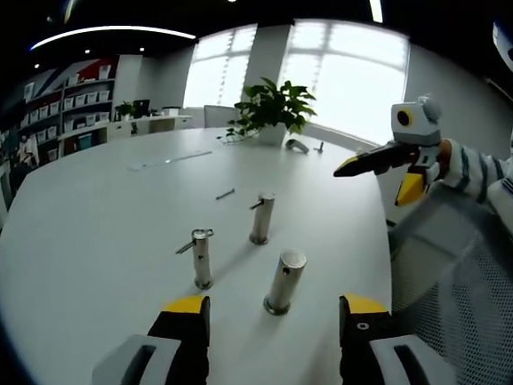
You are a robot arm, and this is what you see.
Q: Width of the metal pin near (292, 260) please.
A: Roughly 1.9 centimeters.
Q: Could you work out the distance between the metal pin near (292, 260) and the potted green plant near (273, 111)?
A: Roughly 89.1 centimeters.
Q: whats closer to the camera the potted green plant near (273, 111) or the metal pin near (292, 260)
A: The closer one is the metal pin.
